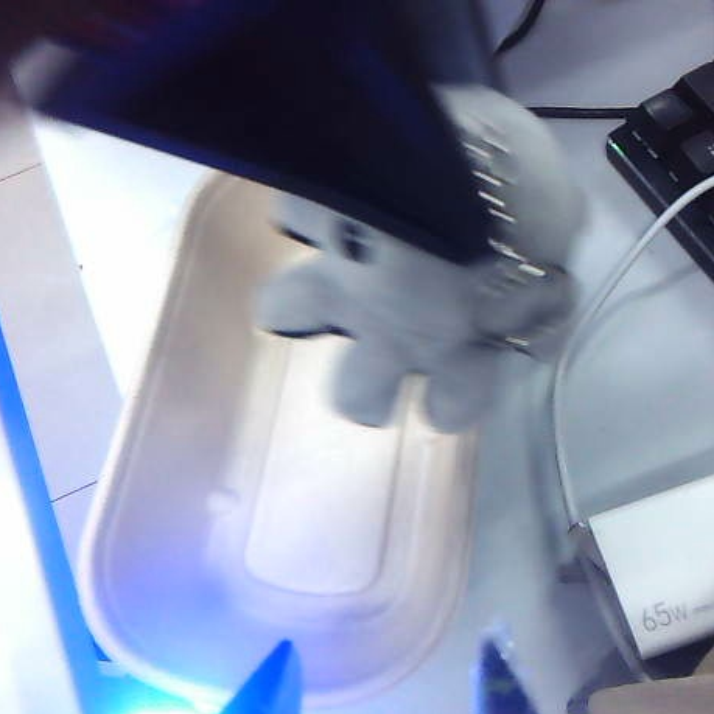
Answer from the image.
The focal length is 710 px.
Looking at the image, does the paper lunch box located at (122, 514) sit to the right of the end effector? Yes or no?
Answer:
no
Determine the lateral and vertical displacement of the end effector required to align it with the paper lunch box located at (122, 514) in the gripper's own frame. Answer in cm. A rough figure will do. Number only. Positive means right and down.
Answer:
[-9, 7]
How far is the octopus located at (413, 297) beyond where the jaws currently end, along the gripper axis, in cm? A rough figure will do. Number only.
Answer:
7
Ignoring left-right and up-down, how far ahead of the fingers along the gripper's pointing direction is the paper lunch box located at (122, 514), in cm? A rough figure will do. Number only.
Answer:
10
